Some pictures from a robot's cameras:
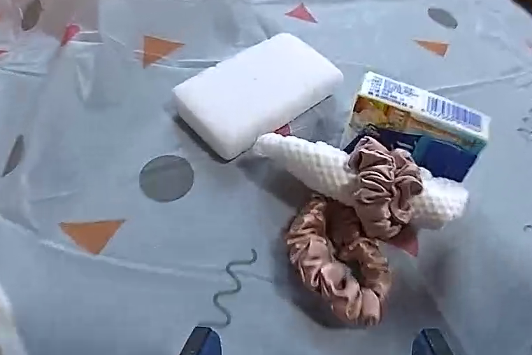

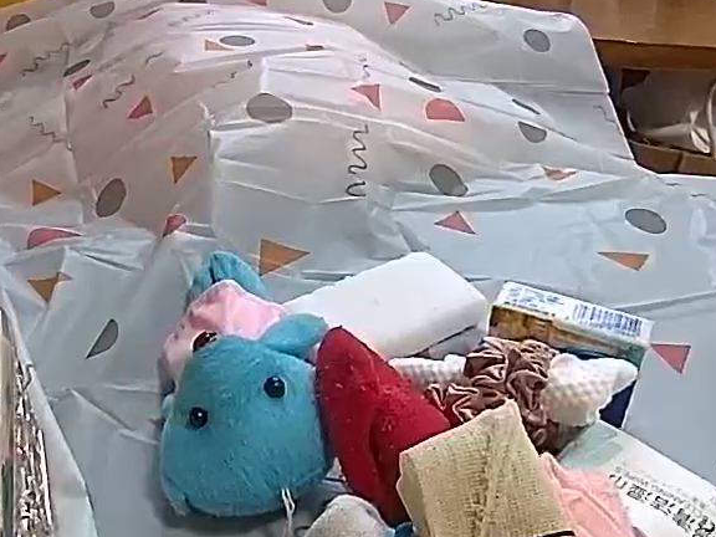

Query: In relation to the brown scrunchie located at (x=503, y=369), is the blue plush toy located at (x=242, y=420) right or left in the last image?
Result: left
